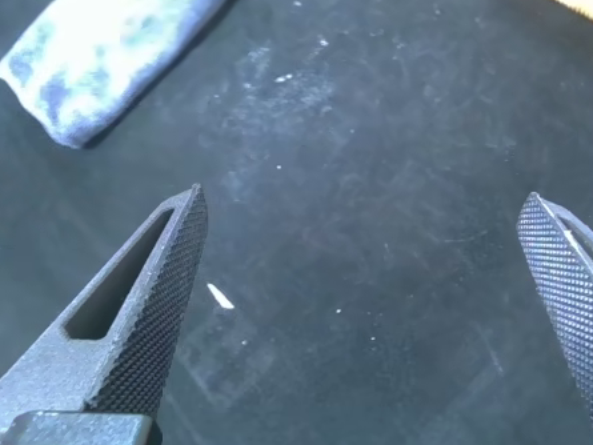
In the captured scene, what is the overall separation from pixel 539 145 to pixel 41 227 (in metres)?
0.34

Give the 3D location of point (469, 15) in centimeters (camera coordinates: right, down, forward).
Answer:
(10.6, -12.6, 25.6)

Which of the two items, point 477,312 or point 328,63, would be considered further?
point 328,63

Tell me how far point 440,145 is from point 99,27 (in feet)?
0.89

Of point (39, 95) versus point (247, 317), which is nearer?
point (247, 317)

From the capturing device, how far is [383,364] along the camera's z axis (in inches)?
8.96

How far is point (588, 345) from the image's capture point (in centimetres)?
9.1

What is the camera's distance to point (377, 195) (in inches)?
9.84

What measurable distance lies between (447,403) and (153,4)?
0.34 meters

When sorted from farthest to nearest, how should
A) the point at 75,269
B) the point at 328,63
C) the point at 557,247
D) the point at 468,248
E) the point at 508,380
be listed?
the point at 75,269 → the point at 328,63 → the point at 468,248 → the point at 508,380 → the point at 557,247

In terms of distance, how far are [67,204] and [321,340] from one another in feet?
0.70

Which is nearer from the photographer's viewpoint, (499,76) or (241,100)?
(499,76)

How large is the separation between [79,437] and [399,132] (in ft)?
0.74

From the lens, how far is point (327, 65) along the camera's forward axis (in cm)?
28.1

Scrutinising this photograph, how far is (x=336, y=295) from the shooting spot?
0.804 feet

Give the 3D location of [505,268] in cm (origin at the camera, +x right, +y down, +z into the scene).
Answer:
(10.9, 2.4, 21.7)

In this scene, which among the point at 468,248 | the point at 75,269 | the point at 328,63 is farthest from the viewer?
the point at 75,269

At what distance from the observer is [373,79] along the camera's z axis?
0.27 m

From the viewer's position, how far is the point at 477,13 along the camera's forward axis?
255 mm

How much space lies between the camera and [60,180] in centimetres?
33.2

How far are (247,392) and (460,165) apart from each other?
17.7 centimetres

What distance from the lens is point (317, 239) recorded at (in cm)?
25.7

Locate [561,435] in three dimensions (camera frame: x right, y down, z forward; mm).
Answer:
(124, 100, 191)
